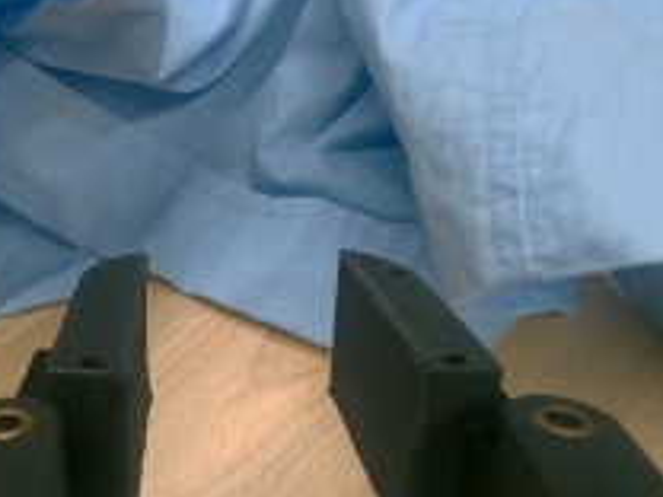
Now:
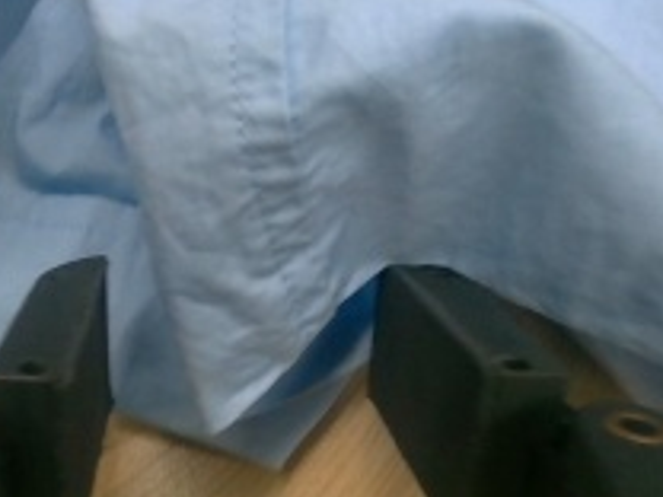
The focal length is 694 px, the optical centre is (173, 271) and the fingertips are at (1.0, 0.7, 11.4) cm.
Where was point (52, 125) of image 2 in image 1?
[282, 149]
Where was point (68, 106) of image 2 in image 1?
[294, 137]
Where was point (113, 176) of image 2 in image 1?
[329, 186]
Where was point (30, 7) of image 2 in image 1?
[270, 69]
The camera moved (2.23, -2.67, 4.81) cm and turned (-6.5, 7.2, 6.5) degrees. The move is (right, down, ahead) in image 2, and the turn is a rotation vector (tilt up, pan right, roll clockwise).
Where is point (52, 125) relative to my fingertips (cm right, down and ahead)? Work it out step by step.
Match in image 1: (282, 149)
Lens distortion: small
Corrected for the turn = (282, 149) rotated by (6.5, -7.2, -6.5) degrees = (177, 61)
Shift in x = 177 - 52 = 125 px
Pixels from centre = 177 - 173 = 4 px
Depth = (focal length * move right - pixels from centre * move ahead) / shift = (694 * 2.23 - 4 * 4.81) / 125 = (1547.62 - 19.24) / 125 = 1528.38 / 125 = 12.2 cm
Right of the camera = (x - centre x) * depth / focal length = (52 - 173) * 12.2 / 694 = -2.1 cm
Down from the camera = (y - centre y) * depth / focal length = (125 - 271) * 12.2 / 694 = -2.6 cm
From the fingertips = (right, down, depth) - fingertips = (-2.1, -2.6, 12.2) - (1.0, 0.7, 11.4) = (-3.1, -3.3, 0.8) cm
Between the fingers? no
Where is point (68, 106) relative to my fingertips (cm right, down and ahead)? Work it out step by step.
Match in image 1: (294, 137)
Lens distortion: small
Corrected for the turn = (294, 137) rotated by (6.5, -7.2, -6.5) degrees = (187, 47)
Shift in x = 187 - 68 = 119 px
Pixels from centre = 187 - 173 = 14 px
Depth = (focal length * move right - pixels from centre * move ahead) / shift = (694 * 2.23 - 14 * 4.81) / 119 = (1547.62 - 67.34) / 119 = 1480.28 / 119 = 12.4 cm
Right of the camera = (x - centre x) * depth / focal length = (68 - 173) * 12.4 / 694 = -1.9 cm
Down from the camera = (y - centre y) * depth / focal length = (106 - 271) * 12.4 / 694 = -2.9 cm
From the fingertips = (right, down, depth) - fingertips = (-1.9, -2.9, 12.4) - (1.0, 0.7, 11.4) = (-2.9, -3.6, 1.0) cm
Between the fingers? no
